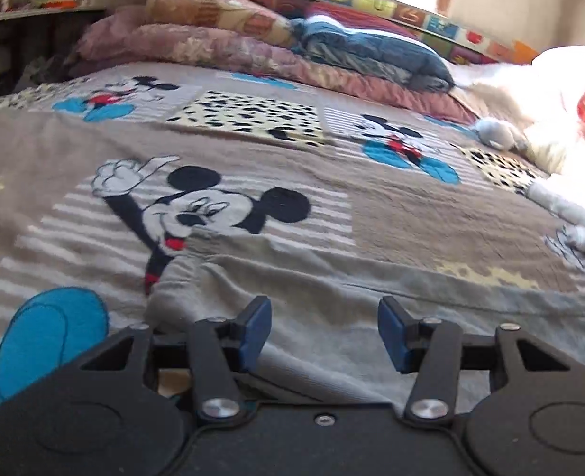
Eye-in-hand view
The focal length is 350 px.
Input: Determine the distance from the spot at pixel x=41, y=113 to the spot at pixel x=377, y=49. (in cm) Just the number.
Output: 102.5
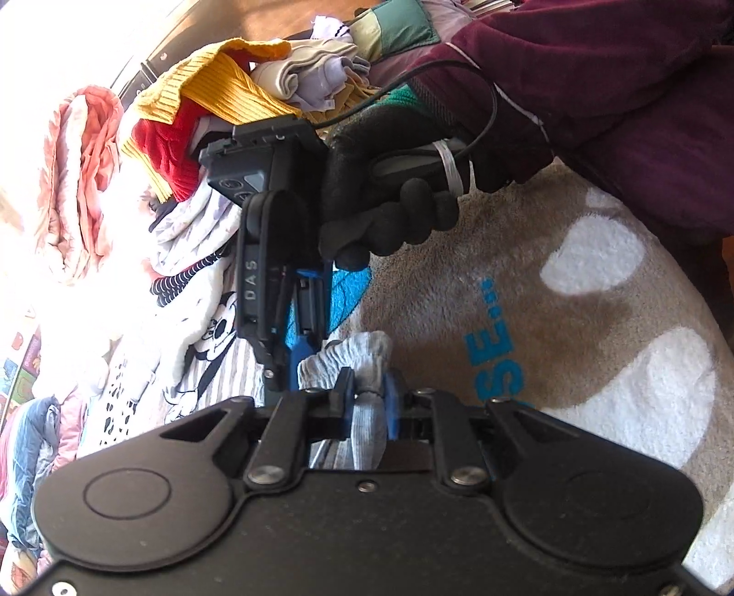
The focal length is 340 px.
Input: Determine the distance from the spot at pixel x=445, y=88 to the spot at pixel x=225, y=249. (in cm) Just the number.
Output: 42.6
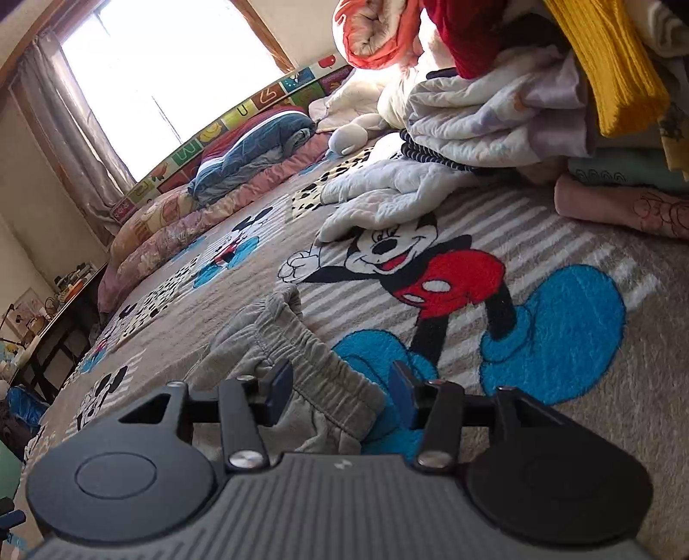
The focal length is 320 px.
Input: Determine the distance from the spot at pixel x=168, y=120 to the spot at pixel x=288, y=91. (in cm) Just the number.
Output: 68.6
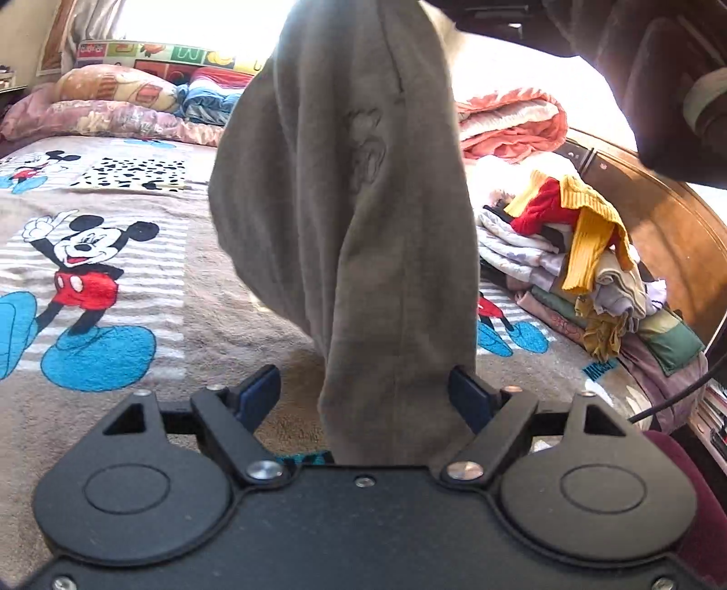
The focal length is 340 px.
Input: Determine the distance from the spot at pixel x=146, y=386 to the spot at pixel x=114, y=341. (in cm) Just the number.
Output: 6.2
